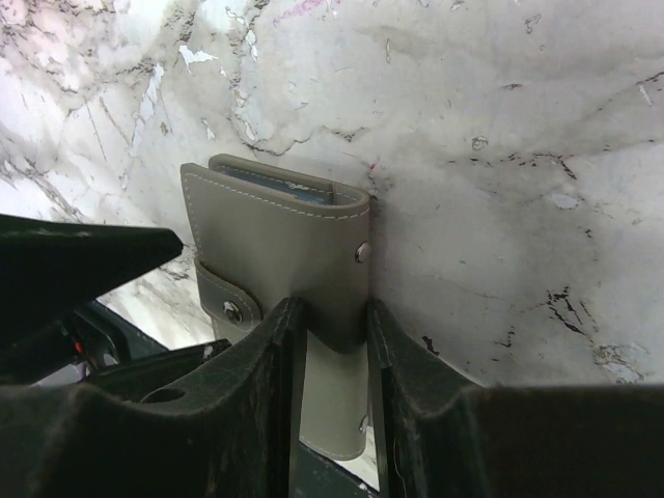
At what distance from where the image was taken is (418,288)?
0.446 ft

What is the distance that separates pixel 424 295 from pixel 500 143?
52mm

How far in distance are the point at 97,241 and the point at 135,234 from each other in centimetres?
1.2

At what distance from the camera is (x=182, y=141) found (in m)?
0.186

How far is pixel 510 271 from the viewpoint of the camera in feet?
0.372

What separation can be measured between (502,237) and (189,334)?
202mm

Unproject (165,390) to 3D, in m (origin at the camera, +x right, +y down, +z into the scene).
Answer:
(-0.028, 0.024, 0.077)

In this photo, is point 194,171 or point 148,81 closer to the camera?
point 194,171

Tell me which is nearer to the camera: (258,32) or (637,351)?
(637,351)

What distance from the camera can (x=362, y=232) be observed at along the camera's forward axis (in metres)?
0.130

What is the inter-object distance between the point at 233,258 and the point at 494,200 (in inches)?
3.64

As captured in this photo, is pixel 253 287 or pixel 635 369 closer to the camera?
pixel 635 369

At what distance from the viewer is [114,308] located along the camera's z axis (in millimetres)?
325

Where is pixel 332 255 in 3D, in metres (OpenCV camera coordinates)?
(0.000, 0.002, 0.130)

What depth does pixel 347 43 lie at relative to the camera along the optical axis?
0.118 meters

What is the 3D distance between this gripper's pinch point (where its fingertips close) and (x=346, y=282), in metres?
0.017

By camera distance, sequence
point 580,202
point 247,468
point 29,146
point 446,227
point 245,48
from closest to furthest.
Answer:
point 247,468
point 580,202
point 446,227
point 245,48
point 29,146

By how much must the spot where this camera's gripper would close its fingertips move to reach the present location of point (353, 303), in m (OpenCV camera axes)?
(0.005, -0.003, -0.010)

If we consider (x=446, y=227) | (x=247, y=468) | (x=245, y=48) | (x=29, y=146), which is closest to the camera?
(x=247, y=468)

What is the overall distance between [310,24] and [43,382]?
1.275 ft

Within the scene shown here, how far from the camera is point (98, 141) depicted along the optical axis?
0.769 ft

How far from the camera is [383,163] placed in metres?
0.126

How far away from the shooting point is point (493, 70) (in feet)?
0.318

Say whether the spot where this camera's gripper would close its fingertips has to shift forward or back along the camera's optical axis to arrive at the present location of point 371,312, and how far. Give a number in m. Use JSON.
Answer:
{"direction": "back", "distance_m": 0.021}

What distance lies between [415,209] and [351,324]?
4.3 cm

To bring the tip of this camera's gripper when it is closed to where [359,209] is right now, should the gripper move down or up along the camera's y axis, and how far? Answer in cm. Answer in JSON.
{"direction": "up", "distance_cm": 3.1}

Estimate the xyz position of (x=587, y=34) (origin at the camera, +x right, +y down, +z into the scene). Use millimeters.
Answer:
(49, -41, 83)
